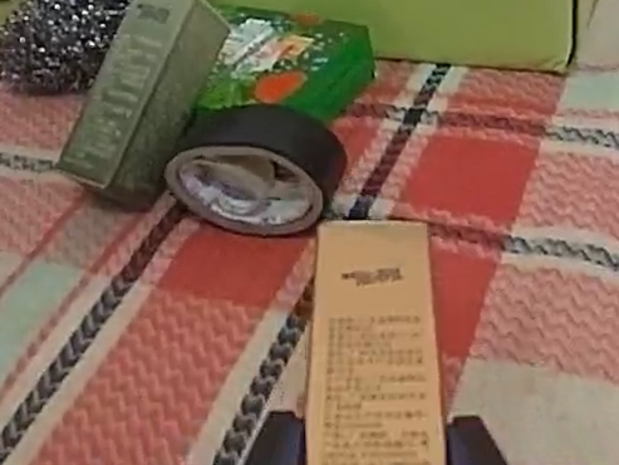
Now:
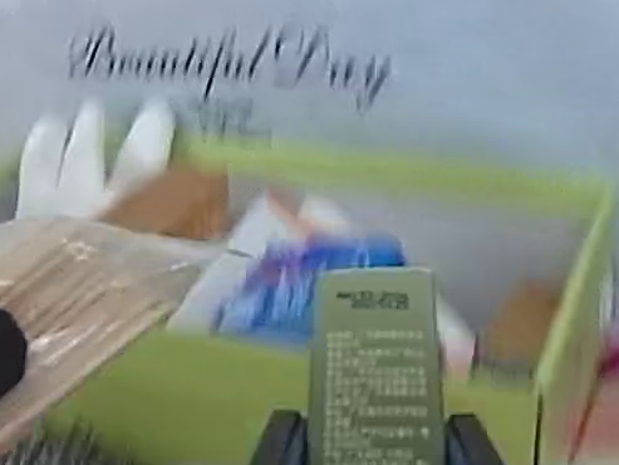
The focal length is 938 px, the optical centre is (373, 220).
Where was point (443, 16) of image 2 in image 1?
out of view
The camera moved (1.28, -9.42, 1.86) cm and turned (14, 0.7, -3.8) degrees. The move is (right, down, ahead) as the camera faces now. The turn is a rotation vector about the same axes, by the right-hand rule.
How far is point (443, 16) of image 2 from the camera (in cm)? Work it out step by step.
Same point in image 1: out of view, so can't triangulate
Depth ≈ 38.5 cm
